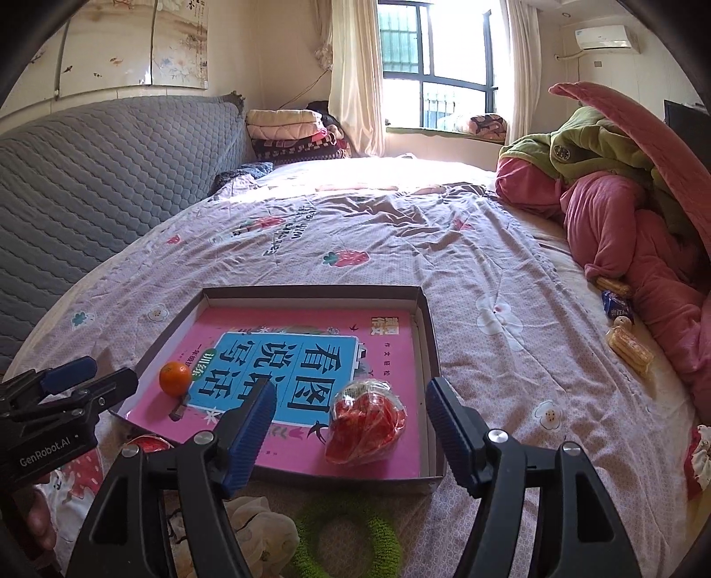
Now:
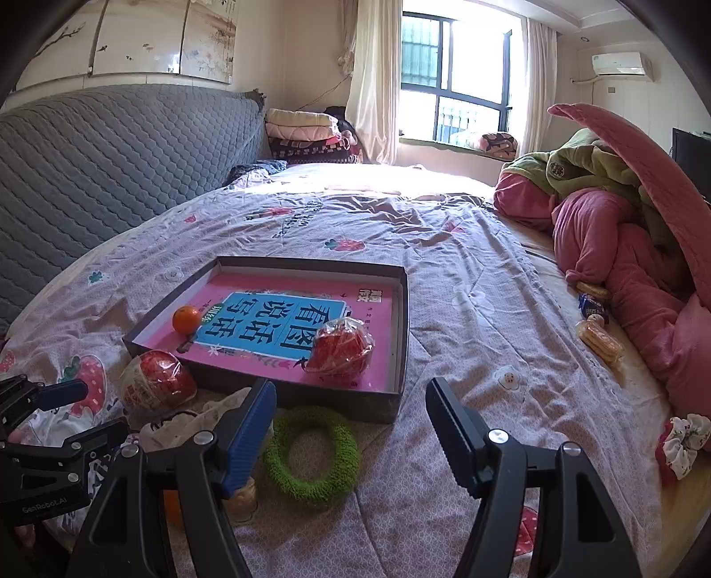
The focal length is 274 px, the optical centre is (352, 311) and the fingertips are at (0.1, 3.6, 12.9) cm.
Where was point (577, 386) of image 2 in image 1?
[617, 413]
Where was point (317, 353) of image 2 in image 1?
[338, 438]
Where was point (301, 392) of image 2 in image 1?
[323, 483]
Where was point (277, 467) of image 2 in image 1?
[310, 571]
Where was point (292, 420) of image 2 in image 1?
[318, 515]
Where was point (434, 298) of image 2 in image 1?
[457, 320]
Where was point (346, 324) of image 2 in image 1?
[369, 394]
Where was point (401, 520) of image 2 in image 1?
out of view
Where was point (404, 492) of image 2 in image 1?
[449, 571]
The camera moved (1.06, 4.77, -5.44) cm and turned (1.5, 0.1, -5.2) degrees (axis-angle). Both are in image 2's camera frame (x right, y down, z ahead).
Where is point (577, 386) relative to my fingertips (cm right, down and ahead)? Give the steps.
Match in image 1: (617, 413)
Lens distortion: too large to triangulate
Depth ≈ 21.0 cm
Right of the camera ≈ 24.1 cm
Down from the camera ≈ 8.0 cm
From the fingertips = (right, down, depth) − fingertips = (24.1, 8.0, 21.0) − (0.1, 3.6, 12.9) = (24.0, 4.4, 8.1) cm
Would the fingertips close on that exact spot? no
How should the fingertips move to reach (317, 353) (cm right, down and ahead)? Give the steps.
Match in image 1: (338, 438)
Lens distortion: too large to triangulate
Depth ≈ 20.5 cm
Right of the camera = (x − centre x) × depth / focal length = (317 − 352) × 20.5 / 274 = -2.6 cm
Down from the camera = (y − centre y) × depth / focal length = (353 − 311) × 20.5 / 274 = 3.1 cm
From the fingertips = (right, down, depth) − fingertips = (-2.6, 3.1, 20.5) − (0.1, 3.6, 12.9) = (-2.7, -0.5, 7.6) cm
Would the fingertips close on that exact spot? no
